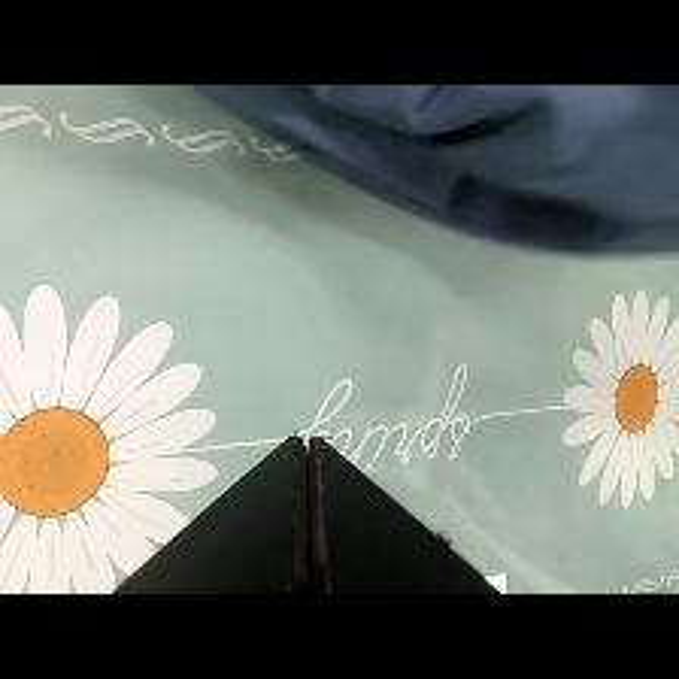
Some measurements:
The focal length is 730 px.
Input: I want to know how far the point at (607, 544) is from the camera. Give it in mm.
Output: Estimated at 410 mm.
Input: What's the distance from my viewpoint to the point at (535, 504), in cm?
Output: Looks like 37.7 cm.
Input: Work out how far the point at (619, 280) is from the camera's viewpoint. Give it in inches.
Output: The depth is 15.6 in.
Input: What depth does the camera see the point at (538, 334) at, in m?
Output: Estimated at 0.367 m.
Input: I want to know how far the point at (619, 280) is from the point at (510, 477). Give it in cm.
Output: Around 12.6 cm, point to point.
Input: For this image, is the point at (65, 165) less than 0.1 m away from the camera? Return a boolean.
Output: False
